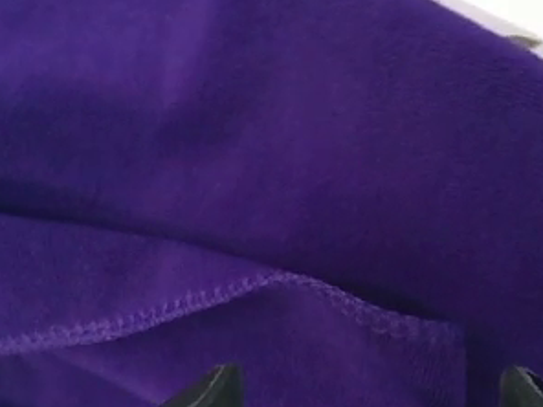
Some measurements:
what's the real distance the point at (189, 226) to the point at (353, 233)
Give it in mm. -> 48 millimetres
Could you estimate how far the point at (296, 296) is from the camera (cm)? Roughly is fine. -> 19 centimetres
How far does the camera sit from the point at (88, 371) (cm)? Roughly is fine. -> 24 centimetres
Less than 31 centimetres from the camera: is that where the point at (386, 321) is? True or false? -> True
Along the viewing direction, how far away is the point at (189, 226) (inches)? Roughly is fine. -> 8 inches
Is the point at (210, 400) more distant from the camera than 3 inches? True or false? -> True
